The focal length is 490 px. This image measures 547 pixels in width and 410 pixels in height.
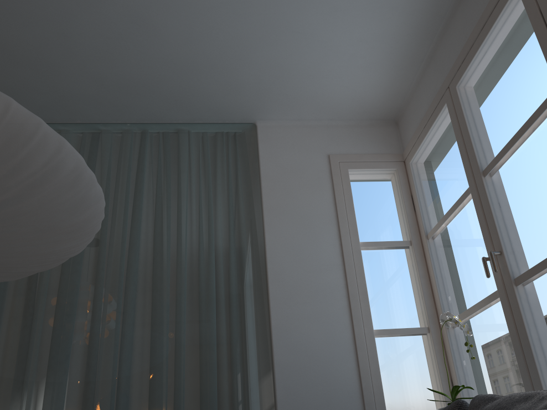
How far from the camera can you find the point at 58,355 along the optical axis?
7.98 ft

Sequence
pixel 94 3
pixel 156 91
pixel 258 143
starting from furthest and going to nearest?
1. pixel 258 143
2. pixel 156 91
3. pixel 94 3

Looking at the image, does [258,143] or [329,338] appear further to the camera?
[258,143]

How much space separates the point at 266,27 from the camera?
258 cm

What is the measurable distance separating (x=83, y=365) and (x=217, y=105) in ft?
5.52

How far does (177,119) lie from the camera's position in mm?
3167

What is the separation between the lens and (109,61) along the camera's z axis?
2703 millimetres

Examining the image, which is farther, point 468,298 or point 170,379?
point 468,298

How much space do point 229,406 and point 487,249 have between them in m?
1.45

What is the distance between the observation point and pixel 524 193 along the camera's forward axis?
25118mm

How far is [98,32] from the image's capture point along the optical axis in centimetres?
253

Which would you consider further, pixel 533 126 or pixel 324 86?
pixel 533 126

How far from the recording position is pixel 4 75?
108 inches

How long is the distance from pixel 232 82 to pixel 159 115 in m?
0.55

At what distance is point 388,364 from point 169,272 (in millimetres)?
28091

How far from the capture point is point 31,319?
8.23ft

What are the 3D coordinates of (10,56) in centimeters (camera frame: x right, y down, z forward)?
(-138, -78, 262)

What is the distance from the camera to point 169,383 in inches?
95.1

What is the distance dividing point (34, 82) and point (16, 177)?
1.70 meters

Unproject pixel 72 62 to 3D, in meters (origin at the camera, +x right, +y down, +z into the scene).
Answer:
(-1.08, -0.76, 2.69)

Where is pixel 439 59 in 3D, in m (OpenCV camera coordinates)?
(0.90, -0.79, 2.72)

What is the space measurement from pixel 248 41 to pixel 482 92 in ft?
112

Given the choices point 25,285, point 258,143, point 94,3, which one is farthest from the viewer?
point 258,143
